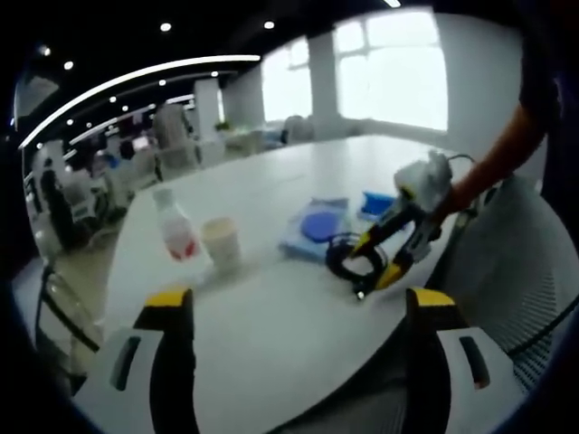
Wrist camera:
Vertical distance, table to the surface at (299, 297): 0.0cm
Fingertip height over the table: 13.9cm
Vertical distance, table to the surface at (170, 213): 13.7cm
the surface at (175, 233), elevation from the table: 10.9cm
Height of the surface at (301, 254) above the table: 0.0cm
